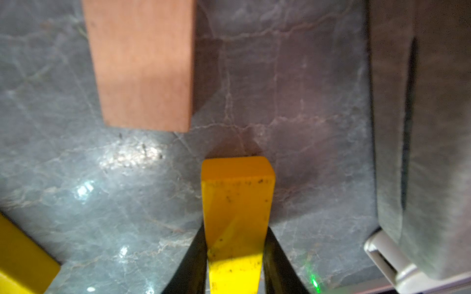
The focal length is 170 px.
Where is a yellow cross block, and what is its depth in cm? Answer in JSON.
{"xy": [238, 181], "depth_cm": 6.8}
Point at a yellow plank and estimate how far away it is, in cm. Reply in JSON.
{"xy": [36, 265], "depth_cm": 8.0}
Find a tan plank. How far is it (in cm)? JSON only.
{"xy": [141, 34], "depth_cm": 4.2}
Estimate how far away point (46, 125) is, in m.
0.063
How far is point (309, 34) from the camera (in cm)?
6.1
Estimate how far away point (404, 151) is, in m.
0.066
